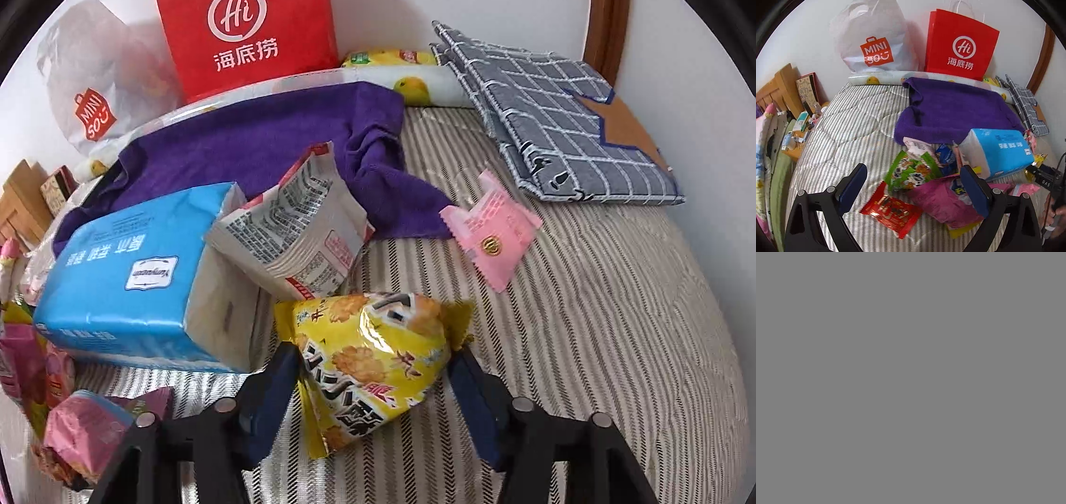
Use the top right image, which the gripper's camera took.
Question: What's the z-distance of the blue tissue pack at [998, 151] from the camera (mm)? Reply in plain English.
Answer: From the lens, the blue tissue pack at [998, 151] is about 150mm away.

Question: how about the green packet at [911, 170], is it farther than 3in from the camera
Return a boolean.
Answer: True

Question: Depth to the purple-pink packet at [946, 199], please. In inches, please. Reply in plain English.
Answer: From the viewpoint of this photo, the purple-pink packet at [946, 199] is 4.3in away.

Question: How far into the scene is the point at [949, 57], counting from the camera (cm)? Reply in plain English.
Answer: The camera is separated from the point at [949, 57] by 33.5cm.

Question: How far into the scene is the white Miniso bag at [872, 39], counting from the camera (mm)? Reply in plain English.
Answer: Along the camera's viewing axis, the white Miniso bag at [872, 39] is 248mm out.

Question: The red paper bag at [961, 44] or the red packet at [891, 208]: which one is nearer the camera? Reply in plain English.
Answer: The red paper bag at [961, 44] and the red packet at [891, 208] differ in depth, and the closer of them is the red packet.

